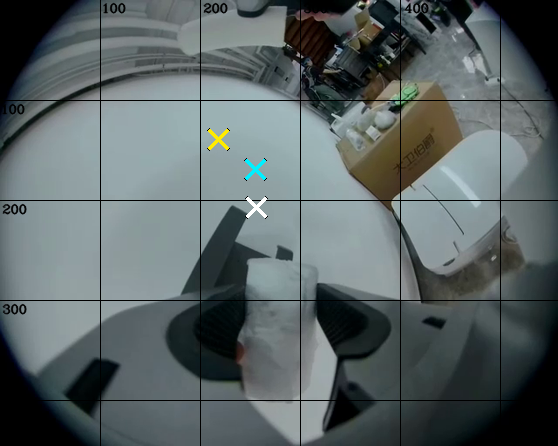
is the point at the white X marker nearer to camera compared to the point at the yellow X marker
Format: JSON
{"estimate": true}

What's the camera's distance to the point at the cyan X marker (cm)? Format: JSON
{"estimate_cm": 32.5}

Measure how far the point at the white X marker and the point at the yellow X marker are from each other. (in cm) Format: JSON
{"estimate_cm": 25.2}

